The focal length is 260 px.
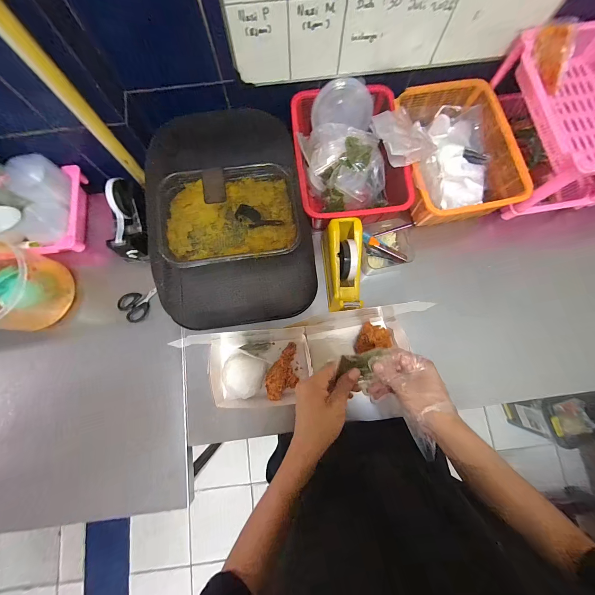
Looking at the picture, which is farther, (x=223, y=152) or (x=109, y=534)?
(x=109, y=534)

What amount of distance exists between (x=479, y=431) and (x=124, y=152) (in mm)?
1779

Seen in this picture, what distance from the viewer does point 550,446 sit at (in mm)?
1277

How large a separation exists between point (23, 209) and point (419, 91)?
872 millimetres

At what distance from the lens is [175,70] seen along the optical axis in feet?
1.613

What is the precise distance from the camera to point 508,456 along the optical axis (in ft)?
4.874

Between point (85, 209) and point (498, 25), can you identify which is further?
point (85, 209)

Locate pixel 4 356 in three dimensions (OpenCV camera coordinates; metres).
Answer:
(-0.658, 0.133, 0.594)

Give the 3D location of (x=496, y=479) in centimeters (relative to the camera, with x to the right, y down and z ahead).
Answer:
(24.0, 21.9, 31.8)

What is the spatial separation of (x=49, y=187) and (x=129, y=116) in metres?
0.227

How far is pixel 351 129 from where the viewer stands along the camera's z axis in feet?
1.863

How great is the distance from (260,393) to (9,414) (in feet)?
1.813

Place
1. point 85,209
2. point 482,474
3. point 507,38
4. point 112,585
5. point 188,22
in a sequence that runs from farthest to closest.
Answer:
point 112,585
point 85,209
point 507,38
point 188,22
point 482,474

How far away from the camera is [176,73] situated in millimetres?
495

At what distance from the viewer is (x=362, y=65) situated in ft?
1.712

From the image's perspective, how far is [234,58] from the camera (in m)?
0.483

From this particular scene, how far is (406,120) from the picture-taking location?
1.818 ft

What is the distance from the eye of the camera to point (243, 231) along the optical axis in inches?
23.94

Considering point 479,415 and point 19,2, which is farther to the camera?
point 479,415

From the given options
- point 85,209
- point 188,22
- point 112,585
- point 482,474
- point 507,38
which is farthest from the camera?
point 112,585

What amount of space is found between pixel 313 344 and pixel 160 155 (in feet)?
1.626

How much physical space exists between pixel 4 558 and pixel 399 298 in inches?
83.88

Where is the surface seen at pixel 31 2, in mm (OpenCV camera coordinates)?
(-339, -376, 337)
